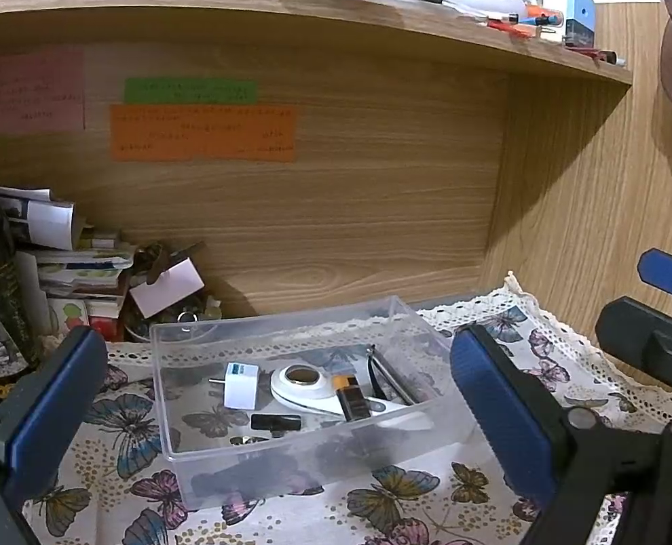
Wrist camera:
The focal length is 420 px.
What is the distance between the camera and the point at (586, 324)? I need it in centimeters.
45.8 centimeters
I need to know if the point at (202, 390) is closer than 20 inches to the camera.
yes
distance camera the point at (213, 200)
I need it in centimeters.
45.0 centimeters
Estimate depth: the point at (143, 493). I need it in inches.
10.2 inches
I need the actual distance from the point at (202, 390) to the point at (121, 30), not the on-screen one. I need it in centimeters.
33.7 centimeters
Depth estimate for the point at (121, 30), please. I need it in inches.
10.2 inches
